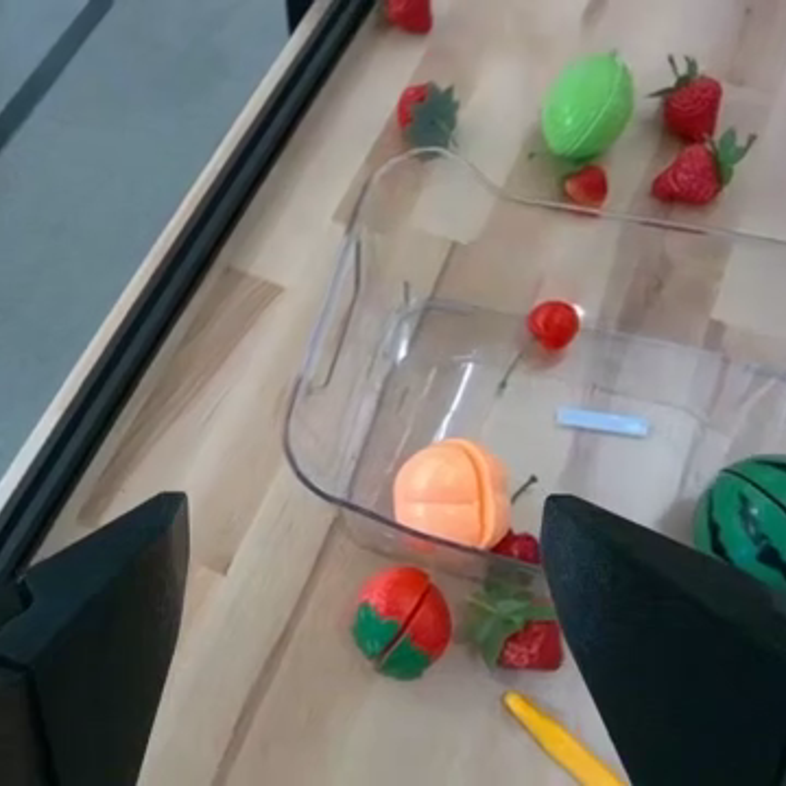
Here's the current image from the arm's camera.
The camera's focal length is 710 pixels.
- To get my fingers lined up with the small red cherry at (x=551, y=324), which way and how far do I move sideways? Answer in a sentence.
- In the left-right direction, the small red cherry at (x=551, y=324) is displaced from the claw by 4.7 inches right.
- Would you say the toy watermelon at (x=780, y=520) is left or right of the gripper? Answer in a sentence.
- Relative to the end effector, the toy watermelon at (x=780, y=520) falls on the right.
- By how much should the gripper move forward to bring its tips level with the toy watermelon at (x=780, y=520)? Answer in a sentence.
- Ignoring sideways offset, the toy watermelon at (x=780, y=520) is ahead of the fingertips along the approach axis by 5.9 inches.
- Looking down the gripper's axis, how far ahead of the tips is the small red cherry at (x=551, y=324)? Answer in a sentence.
- The approach-axis offset between the TCP and the small red cherry at (x=551, y=324) is 10.5 inches.
